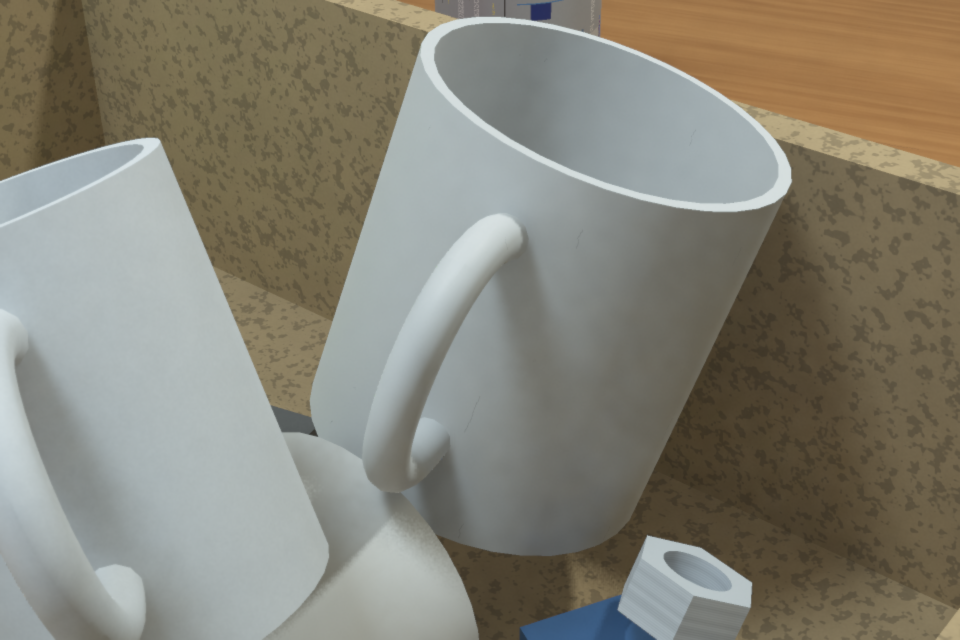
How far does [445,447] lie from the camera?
1.086 ft

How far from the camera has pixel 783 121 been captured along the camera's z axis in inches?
14.74

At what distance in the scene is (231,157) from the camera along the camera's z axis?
20.11 inches

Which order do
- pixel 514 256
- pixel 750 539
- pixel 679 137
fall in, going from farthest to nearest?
1. pixel 750 539
2. pixel 679 137
3. pixel 514 256

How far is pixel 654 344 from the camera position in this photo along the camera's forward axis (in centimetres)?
32.2

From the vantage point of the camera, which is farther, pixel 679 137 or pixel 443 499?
pixel 679 137

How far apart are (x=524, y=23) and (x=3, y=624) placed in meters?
0.189

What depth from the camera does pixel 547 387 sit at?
1.057 ft

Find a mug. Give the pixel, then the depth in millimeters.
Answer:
[567,293], 310 millimeters

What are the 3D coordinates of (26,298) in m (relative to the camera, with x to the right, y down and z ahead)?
(-0.070, -0.003, 0.234)

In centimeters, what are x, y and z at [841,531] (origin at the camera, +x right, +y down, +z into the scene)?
(9.8, 5.7, 40.9)

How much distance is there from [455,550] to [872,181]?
0.498ft

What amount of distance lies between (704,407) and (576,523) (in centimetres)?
8.6

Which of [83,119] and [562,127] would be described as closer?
[562,127]

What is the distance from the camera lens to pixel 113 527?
245mm

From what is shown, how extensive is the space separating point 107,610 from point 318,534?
6.8 centimetres

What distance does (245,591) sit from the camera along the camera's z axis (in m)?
0.258

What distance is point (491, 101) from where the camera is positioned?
1.222 feet
